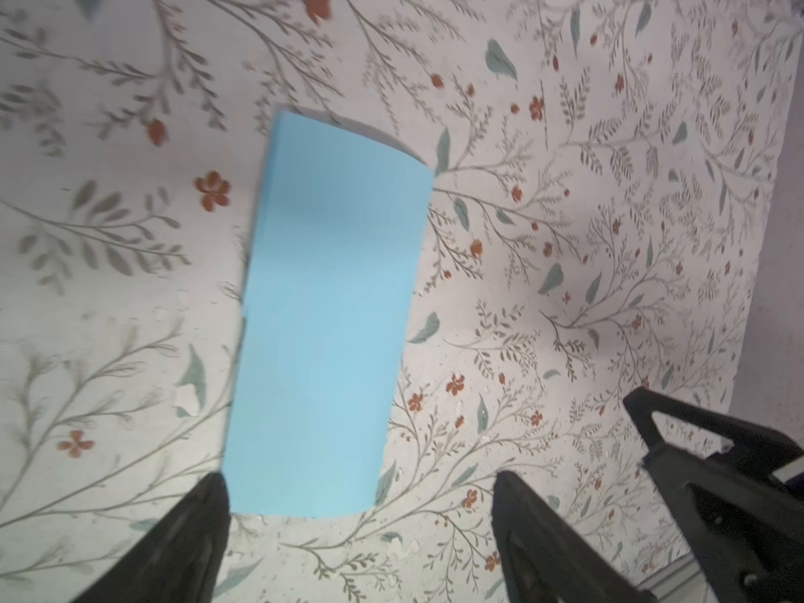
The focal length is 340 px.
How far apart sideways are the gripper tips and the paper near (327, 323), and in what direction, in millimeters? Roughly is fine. left 19
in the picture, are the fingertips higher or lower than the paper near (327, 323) lower
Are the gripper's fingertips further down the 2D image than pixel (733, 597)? no
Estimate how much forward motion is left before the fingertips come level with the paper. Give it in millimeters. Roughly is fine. 107
